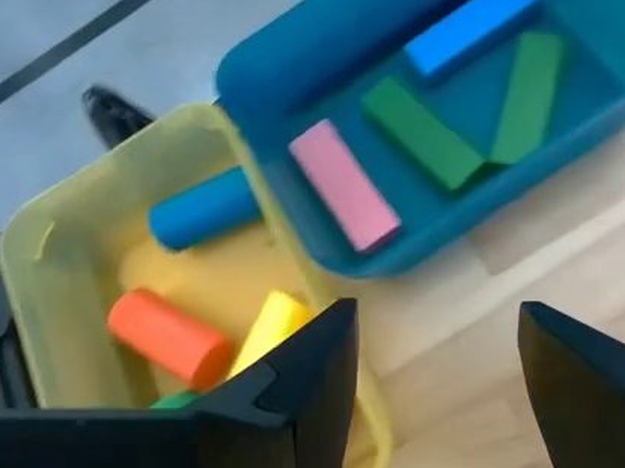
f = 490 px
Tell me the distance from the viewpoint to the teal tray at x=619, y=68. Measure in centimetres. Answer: 22.9 centimeters
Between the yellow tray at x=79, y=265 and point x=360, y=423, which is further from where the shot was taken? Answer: the yellow tray at x=79, y=265
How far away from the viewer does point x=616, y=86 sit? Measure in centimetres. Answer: 23.3 centimeters
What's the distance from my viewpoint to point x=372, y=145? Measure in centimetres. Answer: 27.1 centimeters
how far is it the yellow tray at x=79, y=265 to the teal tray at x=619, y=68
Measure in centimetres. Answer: 30.7 centimeters
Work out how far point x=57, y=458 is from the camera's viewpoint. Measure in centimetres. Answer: 3.9 centimeters
